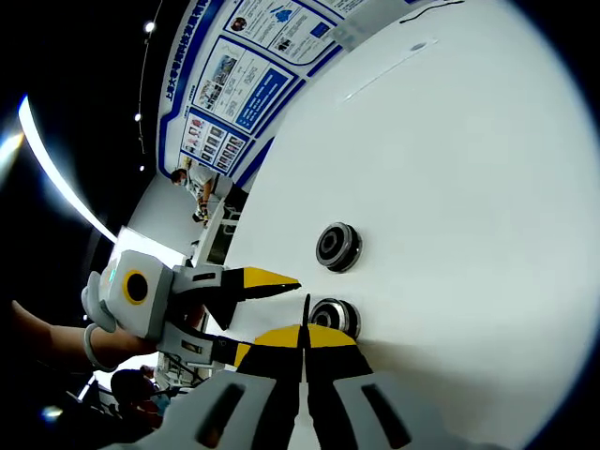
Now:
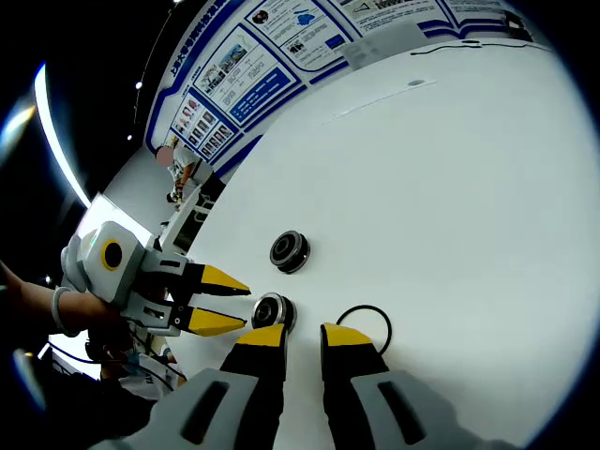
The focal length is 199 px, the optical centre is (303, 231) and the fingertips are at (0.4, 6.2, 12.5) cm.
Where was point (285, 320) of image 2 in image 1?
[350, 327]
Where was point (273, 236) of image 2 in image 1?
[314, 233]
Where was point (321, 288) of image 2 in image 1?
[384, 283]
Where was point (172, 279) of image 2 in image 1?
[209, 294]
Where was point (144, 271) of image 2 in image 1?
[177, 293]
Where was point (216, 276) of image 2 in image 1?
[259, 276]
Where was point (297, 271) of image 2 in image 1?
[352, 268]
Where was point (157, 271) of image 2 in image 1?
[190, 289]
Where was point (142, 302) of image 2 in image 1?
[179, 334]
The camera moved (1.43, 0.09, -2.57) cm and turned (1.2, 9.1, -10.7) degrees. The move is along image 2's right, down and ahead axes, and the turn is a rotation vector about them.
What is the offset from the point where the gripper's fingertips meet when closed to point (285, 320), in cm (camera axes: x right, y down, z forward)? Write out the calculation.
Match in image 1: (350, 327)
Lens distortion: too large to triangulate
Estimated depth ≈ 15.4 cm
Right of the camera ≈ -1.5 cm
Down from the camera ≈ 7.4 cm
Offset = (right, down, depth) - fingertips = (-1.5, 7.4, 15.4) - (0.4, 6.2, 12.5) = (-1.9, 1.2, 2.9) cm
Between the fingers? no
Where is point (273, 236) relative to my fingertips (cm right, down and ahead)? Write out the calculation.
Match in image 1: (314, 233)
Lens distortion: small
With the camera's turn undone = (314, 233) rotated by (-1.2, -9.1, 10.7) degrees = (282, 236)
Shift in x = 282 - 273 = 9 px, too small to triangulate
Estimated depth ≈ 26.7 cm
Right of the camera = (x - centre x) · depth / focal length = (273 - 303) · 26.7 / 199 = -4.0 cm
Down from the camera = (y - centre y) · depth / focal length = (236 - 231) · 26.7 / 199 = 0.7 cm
Offset = (right, down, depth) - fingertips = (-4.0, 0.7, 26.7) - (0.4, 6.2, 12.5) = (-4.4, -5.5, 14.2) cm
Between the fingers? no
